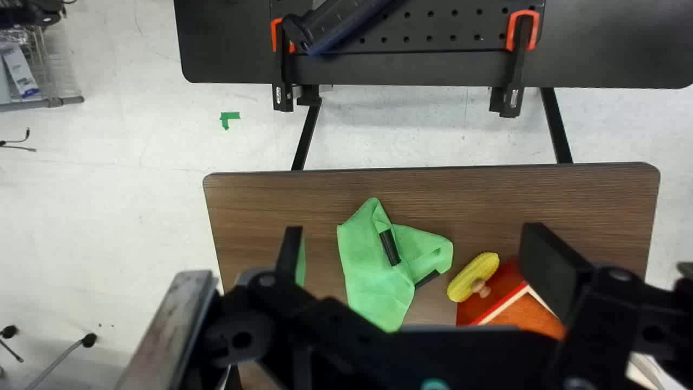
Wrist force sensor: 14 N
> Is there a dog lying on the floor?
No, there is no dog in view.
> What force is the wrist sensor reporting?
14 N
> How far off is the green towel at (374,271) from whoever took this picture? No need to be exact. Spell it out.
Five hundred seventy-two millimetres
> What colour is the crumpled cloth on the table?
Bright green
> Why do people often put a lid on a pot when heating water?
A lid traps heat and steam, so the water boils sooner.
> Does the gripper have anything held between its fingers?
Nothing that I can see
